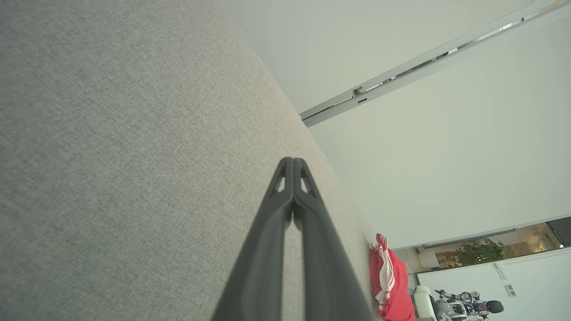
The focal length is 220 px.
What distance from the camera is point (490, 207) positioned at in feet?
3.360

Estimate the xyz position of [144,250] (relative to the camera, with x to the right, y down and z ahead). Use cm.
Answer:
(-10.3, 7.1, 15.3)

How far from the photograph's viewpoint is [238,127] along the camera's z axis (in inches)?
10.91

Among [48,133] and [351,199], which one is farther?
[351,199]

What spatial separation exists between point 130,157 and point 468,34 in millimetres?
896

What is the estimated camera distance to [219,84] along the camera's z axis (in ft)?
0.899

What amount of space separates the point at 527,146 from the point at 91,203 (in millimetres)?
1271

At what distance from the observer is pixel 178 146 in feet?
0.645

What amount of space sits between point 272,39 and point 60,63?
67.9 centimetres

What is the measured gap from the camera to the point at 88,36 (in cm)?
16.1

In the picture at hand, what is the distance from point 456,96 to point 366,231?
1.905 ft

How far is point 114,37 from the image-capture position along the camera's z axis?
179 millimetres

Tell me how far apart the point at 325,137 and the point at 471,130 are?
0.558 meters

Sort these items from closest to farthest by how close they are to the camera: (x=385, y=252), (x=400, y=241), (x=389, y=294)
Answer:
(x=389, y=294), (x=385, y=252), (x=400, y=241)

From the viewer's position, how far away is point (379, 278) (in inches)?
19.35

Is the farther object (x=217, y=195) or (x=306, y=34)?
(x=306, y=34)

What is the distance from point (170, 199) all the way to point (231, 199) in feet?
0.212

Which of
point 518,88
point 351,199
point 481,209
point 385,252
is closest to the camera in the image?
point 385,252

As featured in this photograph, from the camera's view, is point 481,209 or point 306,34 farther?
point 481,209

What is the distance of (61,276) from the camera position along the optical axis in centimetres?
11.6

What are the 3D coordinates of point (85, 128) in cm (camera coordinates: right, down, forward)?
(-13.8, -1.7, 14.3)

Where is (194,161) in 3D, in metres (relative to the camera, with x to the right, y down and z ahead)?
(-0.087, 0.008, 0.206)

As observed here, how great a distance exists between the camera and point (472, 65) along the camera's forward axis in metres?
0.681
